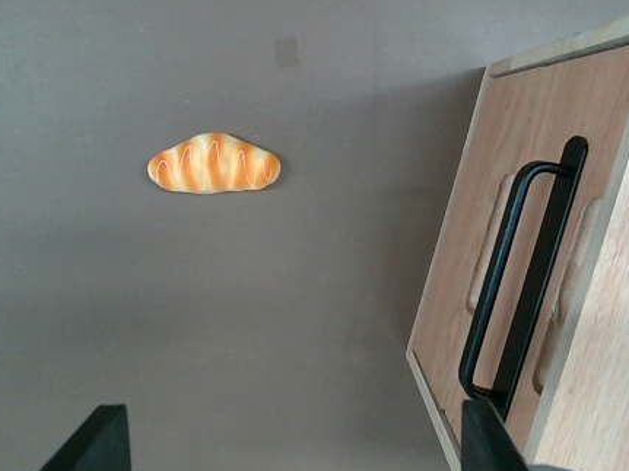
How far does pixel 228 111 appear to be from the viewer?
1.985ft

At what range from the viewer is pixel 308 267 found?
2.091 feet

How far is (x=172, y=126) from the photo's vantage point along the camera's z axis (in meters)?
0.61

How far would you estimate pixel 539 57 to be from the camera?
0.46 metres

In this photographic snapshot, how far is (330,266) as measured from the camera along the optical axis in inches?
25.09

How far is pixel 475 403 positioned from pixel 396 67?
508 mm

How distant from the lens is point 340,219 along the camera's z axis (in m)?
0.63

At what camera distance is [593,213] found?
32.5 cm

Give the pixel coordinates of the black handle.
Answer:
[521, 282]

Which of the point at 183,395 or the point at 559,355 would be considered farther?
the point at 183,395

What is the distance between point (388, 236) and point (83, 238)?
1.102 ft

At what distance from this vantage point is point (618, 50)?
13.25 inches

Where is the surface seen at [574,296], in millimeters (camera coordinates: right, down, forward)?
(146, 34, 314)

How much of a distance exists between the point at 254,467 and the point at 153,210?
32.2cm

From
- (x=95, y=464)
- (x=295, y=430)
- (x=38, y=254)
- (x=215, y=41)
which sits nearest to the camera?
(x=95, y=464)

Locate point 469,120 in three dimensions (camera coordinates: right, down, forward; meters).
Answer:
(0.169, -0.127, 0.609)

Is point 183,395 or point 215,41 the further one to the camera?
point 183,395

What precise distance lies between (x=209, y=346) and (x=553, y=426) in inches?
16.52
